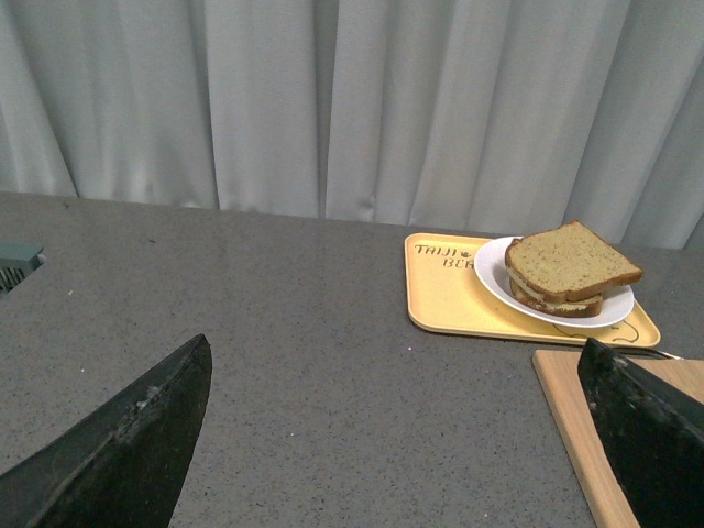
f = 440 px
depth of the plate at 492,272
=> around 60.4 centimeters
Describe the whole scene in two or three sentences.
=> A speckled dark grey surface stretches out in front of a pale grey curtain. On the right, a sandwich sits on a white plate on a yellow tray, with part of a wooden board nearer the camera. Two dark gripper fingers reach in from the lower corners, and a grey-green object is partly visible at the left edge.
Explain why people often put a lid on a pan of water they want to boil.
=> A lid traps heat and steam, so the water boils faster.
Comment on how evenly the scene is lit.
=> The lighting is soft and fairly even, with no harsh shadows.
